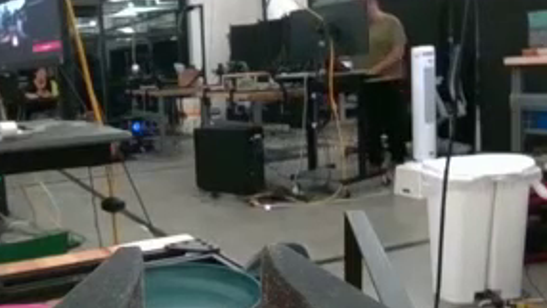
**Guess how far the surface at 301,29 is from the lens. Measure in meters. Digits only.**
4.393

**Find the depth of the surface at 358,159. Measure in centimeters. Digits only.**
466.1

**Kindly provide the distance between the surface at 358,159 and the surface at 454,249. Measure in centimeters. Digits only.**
191.0

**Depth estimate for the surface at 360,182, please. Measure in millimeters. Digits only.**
4570

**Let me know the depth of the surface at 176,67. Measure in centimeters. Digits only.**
524.1

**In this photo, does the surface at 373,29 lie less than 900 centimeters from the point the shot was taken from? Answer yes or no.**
yes

